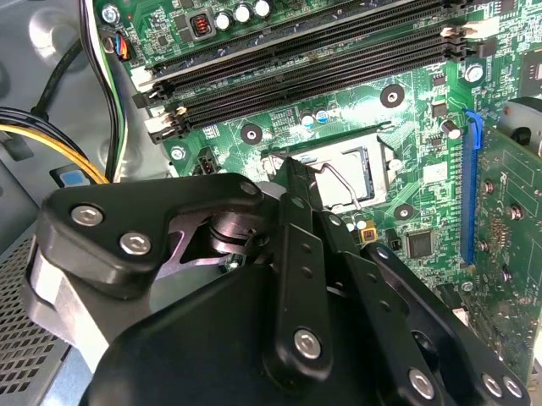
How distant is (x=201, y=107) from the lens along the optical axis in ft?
0.563

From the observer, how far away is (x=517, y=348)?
0.181 m

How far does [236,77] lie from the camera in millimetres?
166

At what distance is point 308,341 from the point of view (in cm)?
6.5

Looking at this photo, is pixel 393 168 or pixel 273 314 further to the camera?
pixel 393 168

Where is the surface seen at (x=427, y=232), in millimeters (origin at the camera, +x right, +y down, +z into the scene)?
(102, 20, 216)

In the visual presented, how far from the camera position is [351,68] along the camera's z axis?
0.160 m

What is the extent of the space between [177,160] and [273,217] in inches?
3.87

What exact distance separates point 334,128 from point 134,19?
111mm

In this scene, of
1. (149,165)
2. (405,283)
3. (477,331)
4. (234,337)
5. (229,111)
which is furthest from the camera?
(477,331)

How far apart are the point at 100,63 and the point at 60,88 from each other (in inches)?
1.62

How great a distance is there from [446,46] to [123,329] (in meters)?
0.166

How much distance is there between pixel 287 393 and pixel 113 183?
6.4cm

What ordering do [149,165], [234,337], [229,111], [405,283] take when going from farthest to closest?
1. [149,165]
2. [229,111]
3. [405,283]
4. [234,337]

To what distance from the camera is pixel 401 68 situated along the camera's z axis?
0.519 ft

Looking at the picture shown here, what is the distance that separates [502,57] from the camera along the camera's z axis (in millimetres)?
158

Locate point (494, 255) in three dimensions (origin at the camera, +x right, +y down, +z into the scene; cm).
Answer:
(12.2, 2.9, 18.0)

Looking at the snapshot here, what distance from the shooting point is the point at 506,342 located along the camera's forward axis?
19.2 cm

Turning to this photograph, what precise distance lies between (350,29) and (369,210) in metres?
0.105

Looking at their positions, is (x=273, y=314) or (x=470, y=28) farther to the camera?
(x=470, y=28)

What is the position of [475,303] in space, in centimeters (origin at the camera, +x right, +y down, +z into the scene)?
(14.2, 7.1, 22.9)

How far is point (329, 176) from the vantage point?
190mm

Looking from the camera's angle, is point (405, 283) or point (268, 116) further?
point (268, 116)
